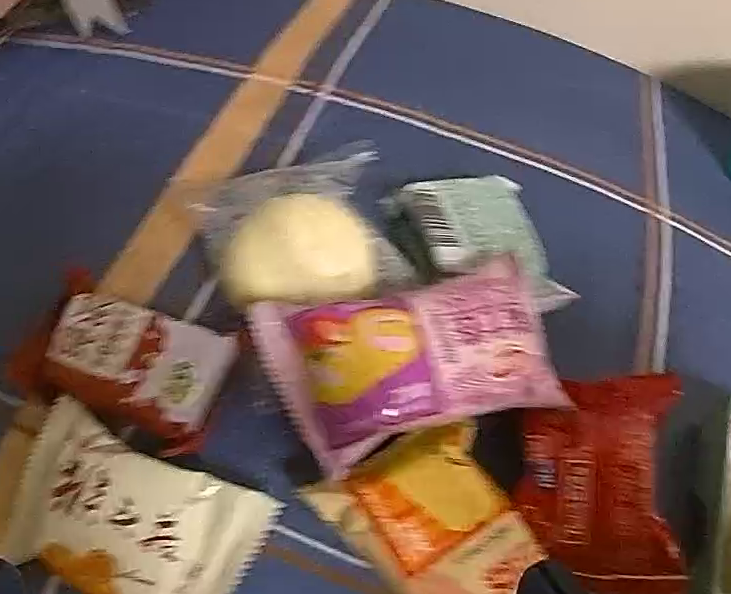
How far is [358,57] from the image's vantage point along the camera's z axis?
355mm

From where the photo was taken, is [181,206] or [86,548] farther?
[181,206]

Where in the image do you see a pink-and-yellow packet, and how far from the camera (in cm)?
[410,357], 19.1 cm

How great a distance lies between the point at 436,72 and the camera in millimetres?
355

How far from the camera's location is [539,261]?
251 mm

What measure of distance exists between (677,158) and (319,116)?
0.224 m

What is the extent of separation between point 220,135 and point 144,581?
0.219 metres

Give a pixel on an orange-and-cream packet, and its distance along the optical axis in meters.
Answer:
(445, 557), 0.173 meters

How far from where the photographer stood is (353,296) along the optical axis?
0.227 metres

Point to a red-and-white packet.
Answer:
(135, 372)

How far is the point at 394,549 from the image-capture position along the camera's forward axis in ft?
0.573

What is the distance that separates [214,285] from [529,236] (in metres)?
0.135

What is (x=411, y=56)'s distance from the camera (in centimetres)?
36.2

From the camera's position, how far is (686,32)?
0.369 m

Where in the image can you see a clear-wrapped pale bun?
[295, 247]

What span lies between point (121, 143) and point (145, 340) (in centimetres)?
13.8

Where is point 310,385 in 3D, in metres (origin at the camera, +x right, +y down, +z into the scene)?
(-0.017, 0.028, 0.193)

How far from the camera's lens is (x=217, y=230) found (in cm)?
22.7

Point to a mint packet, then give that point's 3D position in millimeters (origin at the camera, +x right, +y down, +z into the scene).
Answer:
(470, 222), at (45, -32, 256)

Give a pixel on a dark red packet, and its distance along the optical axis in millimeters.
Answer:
(605, 487), 185 millimeters

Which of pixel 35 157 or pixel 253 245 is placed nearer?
pixel 253 245

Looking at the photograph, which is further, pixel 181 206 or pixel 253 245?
pixel 181 206

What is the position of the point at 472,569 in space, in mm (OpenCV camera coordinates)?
(34, 80, 170)
